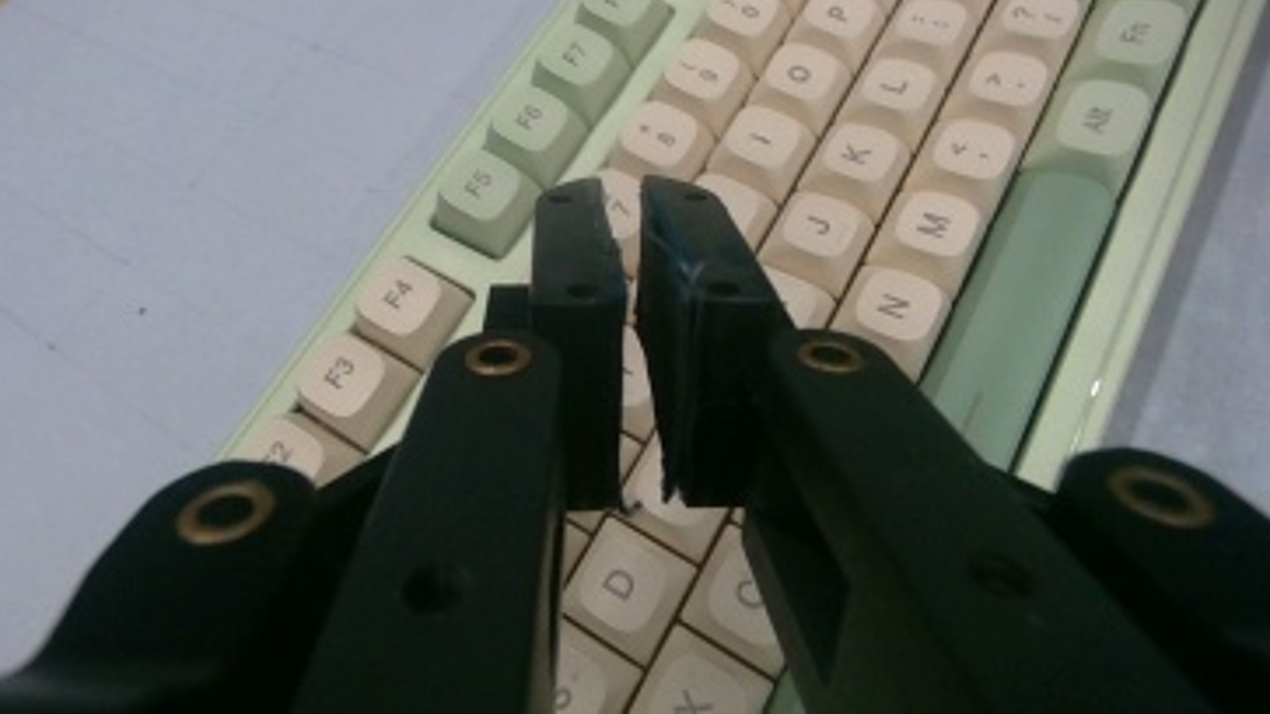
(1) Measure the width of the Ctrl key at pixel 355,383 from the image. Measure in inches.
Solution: Somewhere near 0.7 inches.
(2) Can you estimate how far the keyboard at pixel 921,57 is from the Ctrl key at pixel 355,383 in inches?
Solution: About 5.3 inches, straight-line.
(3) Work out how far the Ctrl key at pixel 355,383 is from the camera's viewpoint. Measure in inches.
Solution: Somewhere near 5.7 inches.
